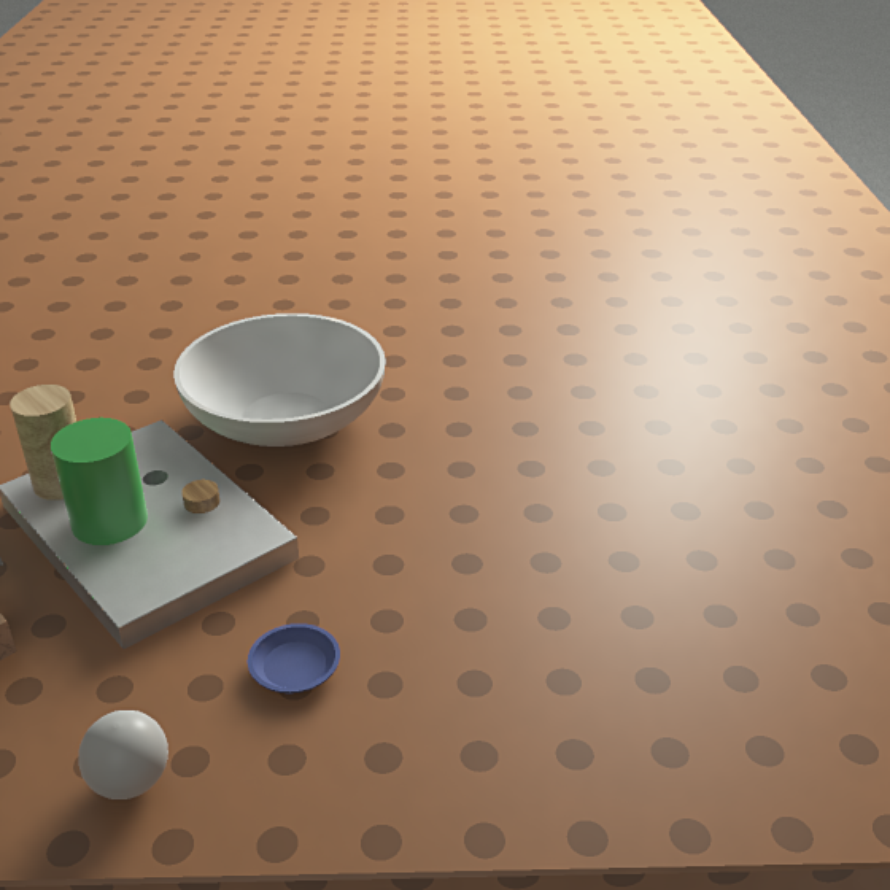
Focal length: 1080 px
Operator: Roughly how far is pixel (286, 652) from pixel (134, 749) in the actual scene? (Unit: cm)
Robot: 12
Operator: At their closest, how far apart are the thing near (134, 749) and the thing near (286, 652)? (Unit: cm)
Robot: 6
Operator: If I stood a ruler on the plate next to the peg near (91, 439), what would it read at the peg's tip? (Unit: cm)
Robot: 6
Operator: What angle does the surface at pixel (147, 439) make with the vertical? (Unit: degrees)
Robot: 90
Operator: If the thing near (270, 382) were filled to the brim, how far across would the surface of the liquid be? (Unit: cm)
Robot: 15
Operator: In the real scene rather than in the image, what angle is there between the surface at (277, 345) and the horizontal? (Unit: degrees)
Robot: 53
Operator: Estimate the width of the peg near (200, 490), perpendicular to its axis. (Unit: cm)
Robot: 2
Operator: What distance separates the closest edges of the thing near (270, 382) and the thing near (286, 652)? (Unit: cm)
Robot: 16
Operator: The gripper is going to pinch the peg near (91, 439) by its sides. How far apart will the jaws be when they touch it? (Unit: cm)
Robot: 5
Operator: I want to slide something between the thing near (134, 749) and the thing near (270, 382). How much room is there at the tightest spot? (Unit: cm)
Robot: 24
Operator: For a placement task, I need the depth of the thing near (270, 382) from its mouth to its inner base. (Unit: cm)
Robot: 5
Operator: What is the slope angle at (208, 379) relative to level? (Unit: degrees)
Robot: 48
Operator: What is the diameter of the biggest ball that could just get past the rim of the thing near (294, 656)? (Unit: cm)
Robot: 5
